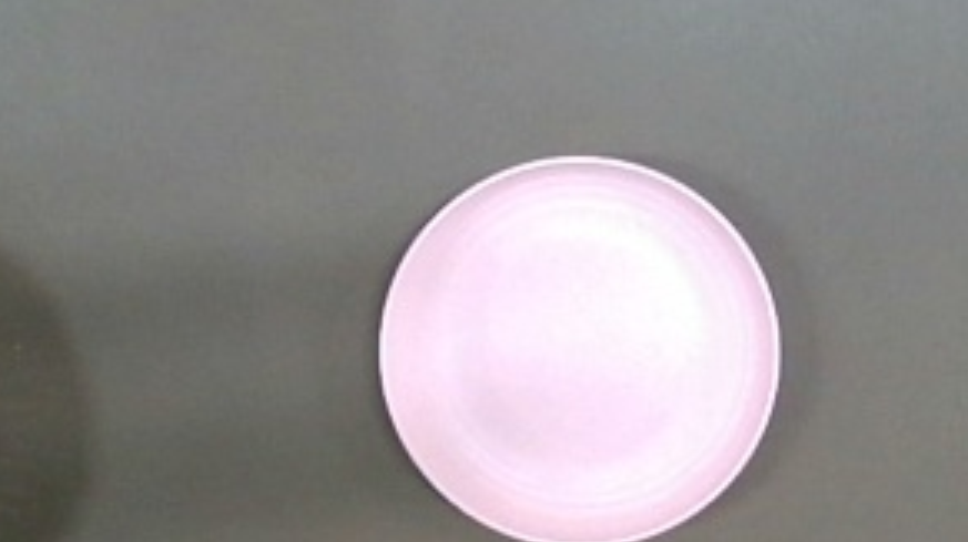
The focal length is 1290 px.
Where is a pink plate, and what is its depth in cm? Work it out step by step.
Position in the image: (580, 317)
Edges: (380, 352), (776, 352)
Span in pixels = 776 − 380 = 396 px
Real span ≈ 19.7 cm
Depth = focal length × real span ÷ span in pixels = 1290 × 19.7 ÷ 396 = 64.2 cm
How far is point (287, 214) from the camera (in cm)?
65.8
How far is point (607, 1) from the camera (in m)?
0.647
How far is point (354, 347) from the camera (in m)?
0.664
